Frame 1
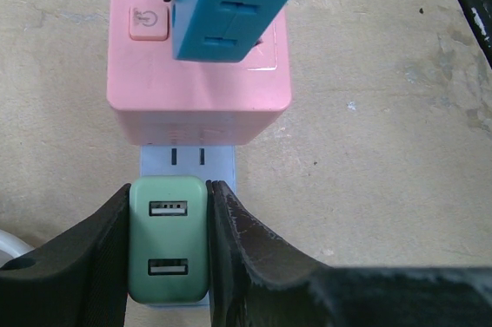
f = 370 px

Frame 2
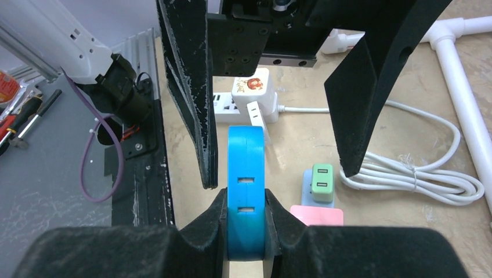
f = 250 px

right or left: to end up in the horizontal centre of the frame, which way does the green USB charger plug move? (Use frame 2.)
left
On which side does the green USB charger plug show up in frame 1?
left
